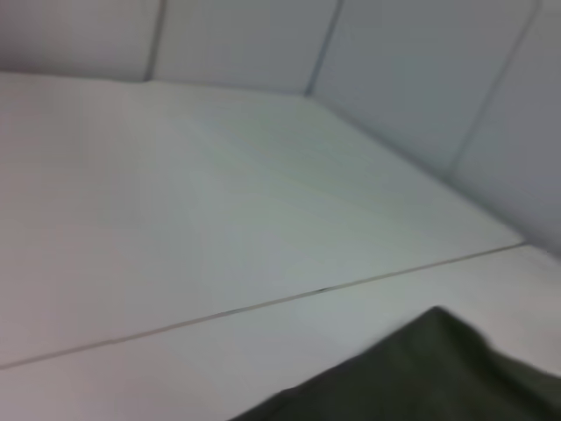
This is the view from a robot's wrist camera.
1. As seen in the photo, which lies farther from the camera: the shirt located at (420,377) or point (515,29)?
point (515,29)
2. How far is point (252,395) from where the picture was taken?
That's 397 mm.
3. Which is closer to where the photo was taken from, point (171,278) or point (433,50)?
That's point (171,278).
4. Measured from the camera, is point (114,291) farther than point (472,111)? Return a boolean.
false
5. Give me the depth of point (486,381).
It's roughly 479 mm from the lens.
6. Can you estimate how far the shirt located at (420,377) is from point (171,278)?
Estimated: 233 mm.
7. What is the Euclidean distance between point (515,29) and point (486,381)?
I get 633 mm.
